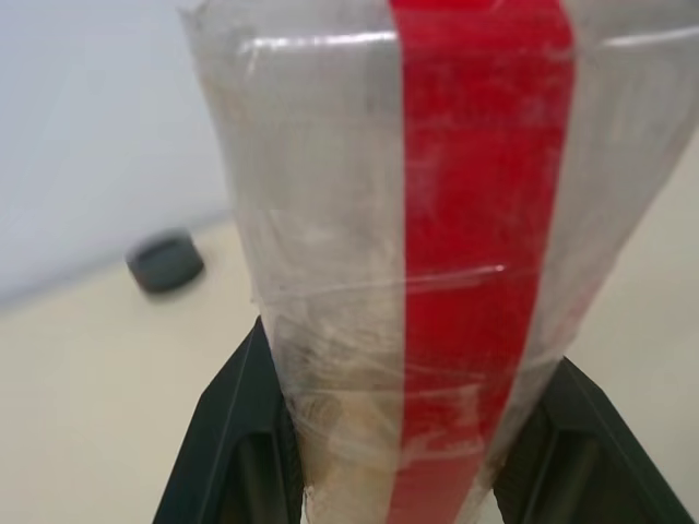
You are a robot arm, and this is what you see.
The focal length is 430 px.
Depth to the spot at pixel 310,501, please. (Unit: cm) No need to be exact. 7
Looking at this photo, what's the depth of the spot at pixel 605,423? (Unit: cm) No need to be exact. 6
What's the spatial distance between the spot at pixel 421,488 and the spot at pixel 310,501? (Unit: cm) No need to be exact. 2
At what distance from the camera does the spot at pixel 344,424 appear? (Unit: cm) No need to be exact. 6
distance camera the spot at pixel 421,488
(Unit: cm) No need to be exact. 7
